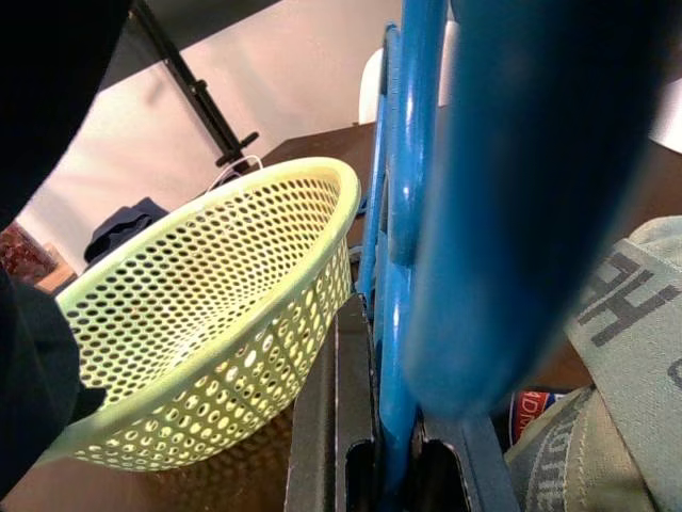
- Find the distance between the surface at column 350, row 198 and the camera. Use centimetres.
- 24.0 centimetres
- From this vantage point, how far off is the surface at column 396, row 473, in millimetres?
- 68 millimetres
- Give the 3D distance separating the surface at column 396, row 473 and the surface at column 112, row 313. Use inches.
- 14.2 inches
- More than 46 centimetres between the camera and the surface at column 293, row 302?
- nope
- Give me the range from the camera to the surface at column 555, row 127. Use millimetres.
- 50 millimetres
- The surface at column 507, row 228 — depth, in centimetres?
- 5.7 centimetres
